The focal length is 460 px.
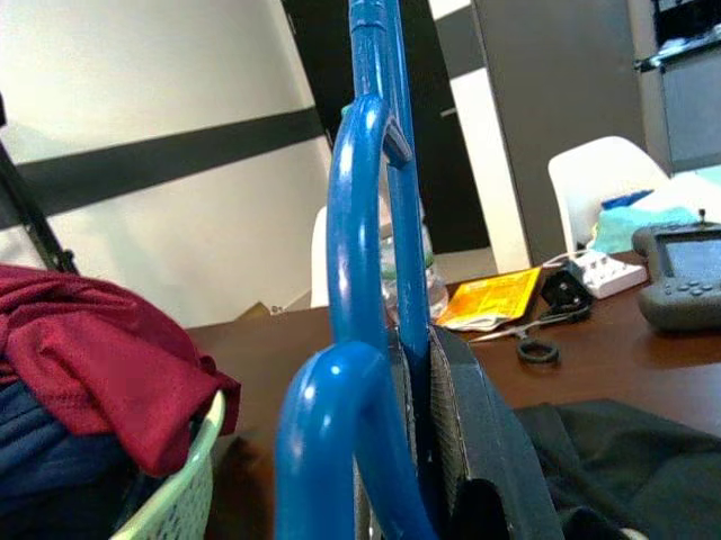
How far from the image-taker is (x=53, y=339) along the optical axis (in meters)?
0.256

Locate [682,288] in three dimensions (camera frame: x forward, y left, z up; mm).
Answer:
(414, -293, -22)

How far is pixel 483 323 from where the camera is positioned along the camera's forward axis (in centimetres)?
55.0

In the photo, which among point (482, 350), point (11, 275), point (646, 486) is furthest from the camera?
point (482, 350)

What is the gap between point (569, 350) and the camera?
449mm

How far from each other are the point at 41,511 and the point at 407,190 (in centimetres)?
25.5

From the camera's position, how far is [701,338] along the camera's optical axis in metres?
0.401

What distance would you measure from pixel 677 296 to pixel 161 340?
43.4cm

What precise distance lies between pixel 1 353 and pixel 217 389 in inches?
4.63

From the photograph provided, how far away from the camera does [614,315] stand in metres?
0.483

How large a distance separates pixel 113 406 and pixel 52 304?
0.091 meters

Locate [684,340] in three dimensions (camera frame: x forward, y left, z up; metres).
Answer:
(0.405, -0.289, -0.068)

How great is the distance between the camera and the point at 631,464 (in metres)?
0.257

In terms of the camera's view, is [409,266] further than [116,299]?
No

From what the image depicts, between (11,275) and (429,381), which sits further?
(11,275)

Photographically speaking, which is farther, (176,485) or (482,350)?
(482,350)

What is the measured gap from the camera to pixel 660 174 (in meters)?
1.216

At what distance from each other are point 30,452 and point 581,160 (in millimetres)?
1278

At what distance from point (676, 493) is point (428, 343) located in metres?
0.216

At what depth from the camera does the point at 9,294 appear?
27.5 centimetres

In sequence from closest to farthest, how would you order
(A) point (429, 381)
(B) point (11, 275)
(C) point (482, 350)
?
(A) point (429, 381) → (B) point (11, 275) → (C) point (482, 350)

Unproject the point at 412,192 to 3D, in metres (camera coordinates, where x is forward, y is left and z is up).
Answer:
(0.113, -0.013, 0.018)

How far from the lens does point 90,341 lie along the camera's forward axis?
0.263 meters
